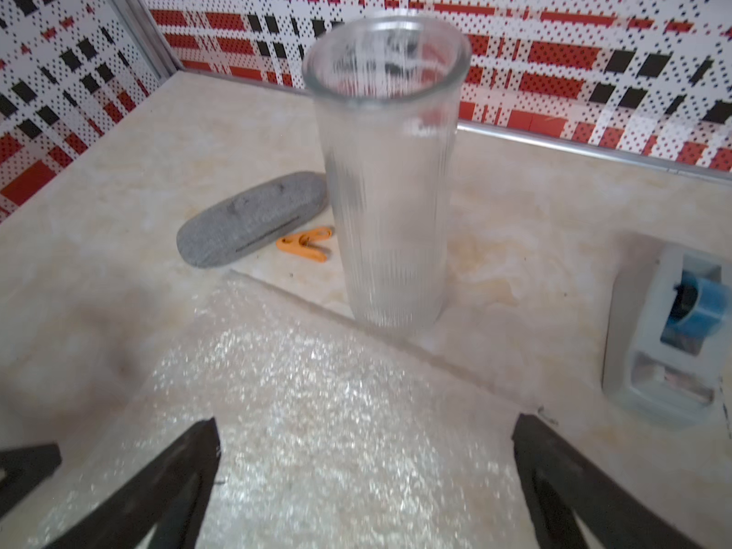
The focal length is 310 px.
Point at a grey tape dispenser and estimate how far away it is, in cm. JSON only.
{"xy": [633, 332], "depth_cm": 22.2}
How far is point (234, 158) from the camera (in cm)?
42.9
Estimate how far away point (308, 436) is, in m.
0.24
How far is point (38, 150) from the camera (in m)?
0.47
